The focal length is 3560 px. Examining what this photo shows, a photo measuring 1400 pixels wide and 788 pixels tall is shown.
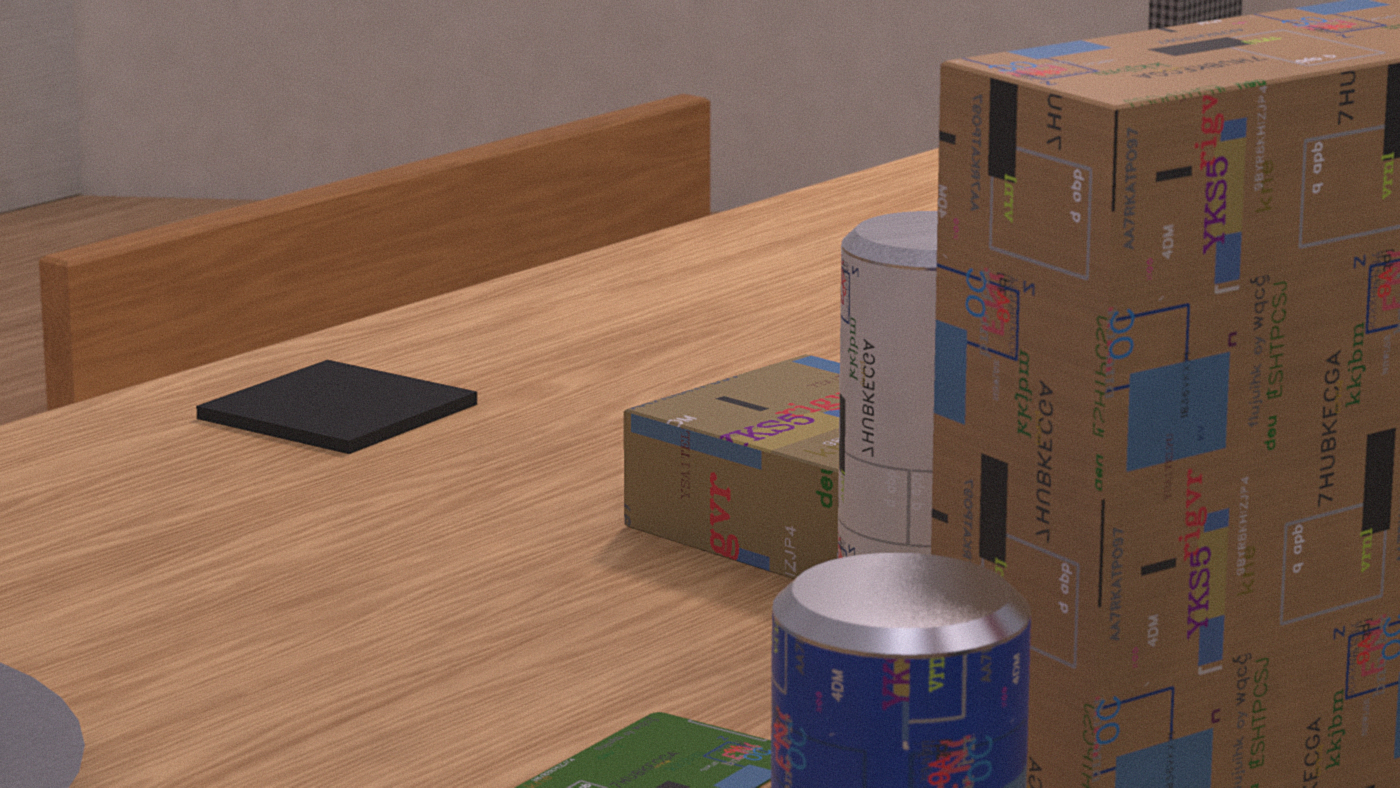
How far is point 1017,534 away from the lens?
83.3 centimetres

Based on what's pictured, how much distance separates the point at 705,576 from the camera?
1.13m

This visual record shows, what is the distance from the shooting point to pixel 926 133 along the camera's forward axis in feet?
14.16

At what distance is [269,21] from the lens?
4.36m

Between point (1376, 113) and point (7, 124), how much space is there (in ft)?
12.01

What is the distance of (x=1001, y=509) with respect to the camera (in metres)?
0.84

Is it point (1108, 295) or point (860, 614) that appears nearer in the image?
point (860, 614)

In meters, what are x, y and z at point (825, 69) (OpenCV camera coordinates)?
(0.152, -0.393, 4.307)

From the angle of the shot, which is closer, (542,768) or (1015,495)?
(1015,495)

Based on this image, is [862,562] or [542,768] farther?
[542,768]

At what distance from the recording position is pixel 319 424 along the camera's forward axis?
1.27 meters

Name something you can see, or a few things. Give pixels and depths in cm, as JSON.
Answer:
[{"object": "tile", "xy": [337, 406], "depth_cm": 128.8}]

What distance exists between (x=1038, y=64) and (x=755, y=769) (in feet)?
0.81

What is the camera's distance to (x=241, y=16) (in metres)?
4.37

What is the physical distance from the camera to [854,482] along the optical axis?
102.1 cm

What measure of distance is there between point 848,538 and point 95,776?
0.736ft

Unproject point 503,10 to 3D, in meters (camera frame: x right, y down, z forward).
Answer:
(-0.239, -0.466, 4.328)

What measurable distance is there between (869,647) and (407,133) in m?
3.72
